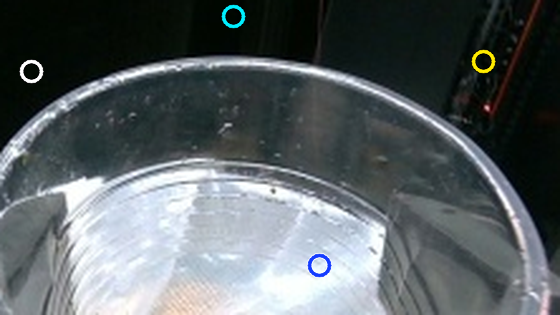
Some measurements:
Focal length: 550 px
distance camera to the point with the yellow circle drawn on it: 202.2 centimeters
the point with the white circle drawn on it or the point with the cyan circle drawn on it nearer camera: The point with the white circle drawn on it
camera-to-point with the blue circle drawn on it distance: 14.6 centimeters
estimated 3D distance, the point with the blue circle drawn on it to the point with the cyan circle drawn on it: 138.7 centimeters
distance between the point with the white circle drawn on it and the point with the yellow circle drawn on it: 150.4 centimeters
